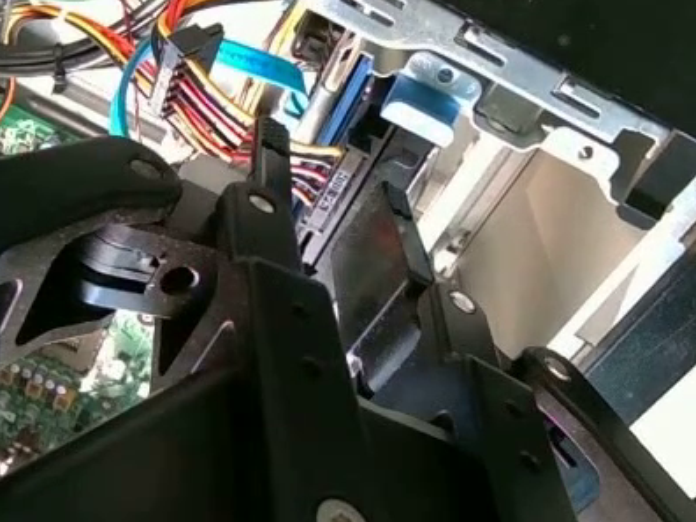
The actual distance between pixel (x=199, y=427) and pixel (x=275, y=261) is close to 3.5 cm.
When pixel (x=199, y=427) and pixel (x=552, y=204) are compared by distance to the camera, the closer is pixel (x=199, y=427).
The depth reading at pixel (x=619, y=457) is 10.7 cm.
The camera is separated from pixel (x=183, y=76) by 15.9 cm.
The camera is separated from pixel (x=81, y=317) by 10.1 cm.
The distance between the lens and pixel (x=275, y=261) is 10.5 cm.
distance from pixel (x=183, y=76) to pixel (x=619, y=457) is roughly 11.9 cm
